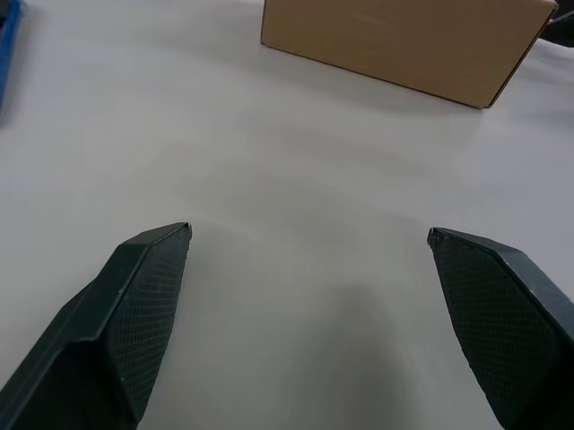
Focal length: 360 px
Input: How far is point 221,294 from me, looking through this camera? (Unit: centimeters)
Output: 10.0 cm
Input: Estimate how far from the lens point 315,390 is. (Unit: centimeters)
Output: 8.7 cm
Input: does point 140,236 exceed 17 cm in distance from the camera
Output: no
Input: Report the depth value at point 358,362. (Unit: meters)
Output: 0.093 m
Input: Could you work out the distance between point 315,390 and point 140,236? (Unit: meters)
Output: 0.057 m
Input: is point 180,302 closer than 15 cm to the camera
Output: yes
